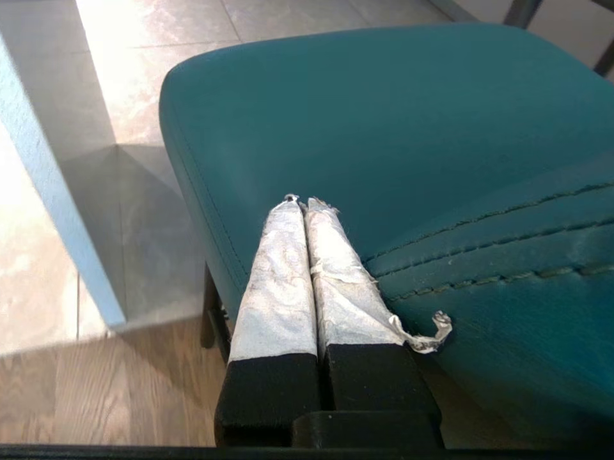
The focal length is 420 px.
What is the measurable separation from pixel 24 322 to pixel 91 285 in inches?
9.21

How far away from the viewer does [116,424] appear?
715 millimetres

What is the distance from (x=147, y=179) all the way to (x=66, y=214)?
55.6cm

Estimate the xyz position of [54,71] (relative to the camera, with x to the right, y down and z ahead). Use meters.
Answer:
(-0.377, -0.238, 0.586)

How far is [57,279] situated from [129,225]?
210mm

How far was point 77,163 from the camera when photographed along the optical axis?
63.9cm

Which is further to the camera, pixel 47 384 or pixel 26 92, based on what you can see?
pixel 47 384

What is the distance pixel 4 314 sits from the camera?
0.814 meters

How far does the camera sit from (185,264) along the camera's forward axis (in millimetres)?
956

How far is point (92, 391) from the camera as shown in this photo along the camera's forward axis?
0.745 m

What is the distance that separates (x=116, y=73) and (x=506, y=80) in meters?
1.440

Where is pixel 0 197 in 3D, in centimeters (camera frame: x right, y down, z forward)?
(-80.5, -8.7, 101.6)

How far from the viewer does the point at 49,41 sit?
1.920ft

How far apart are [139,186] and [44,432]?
629 millimetres

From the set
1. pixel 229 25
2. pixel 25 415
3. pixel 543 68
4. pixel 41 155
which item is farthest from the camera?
pixel 229 25

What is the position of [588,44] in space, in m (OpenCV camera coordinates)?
(0.885, -0.589, 1.405)

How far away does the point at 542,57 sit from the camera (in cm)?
40.6

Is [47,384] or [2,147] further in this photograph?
[2,147]

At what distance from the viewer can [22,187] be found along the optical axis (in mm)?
1044

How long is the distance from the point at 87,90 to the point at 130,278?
415mm

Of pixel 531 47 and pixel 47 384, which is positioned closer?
pixel 531 47

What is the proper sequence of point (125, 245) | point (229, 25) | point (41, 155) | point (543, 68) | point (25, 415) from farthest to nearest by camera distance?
point (229, 25) > point (125, 245) > point (25, 415) > point (41, 155) > point (543, 68)

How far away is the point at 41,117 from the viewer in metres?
0.486
